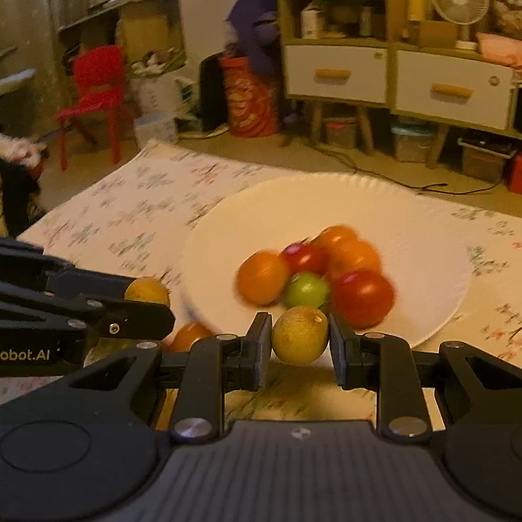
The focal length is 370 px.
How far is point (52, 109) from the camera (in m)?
1.784
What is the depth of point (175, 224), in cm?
36.6
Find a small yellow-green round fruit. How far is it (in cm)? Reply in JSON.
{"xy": [301, 332], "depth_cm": 13.6}
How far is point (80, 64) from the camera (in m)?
1.365
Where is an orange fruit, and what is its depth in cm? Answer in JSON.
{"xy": [262, 275], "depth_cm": 23.2}
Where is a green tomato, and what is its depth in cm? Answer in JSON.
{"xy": [306, 288], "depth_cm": 23.4}
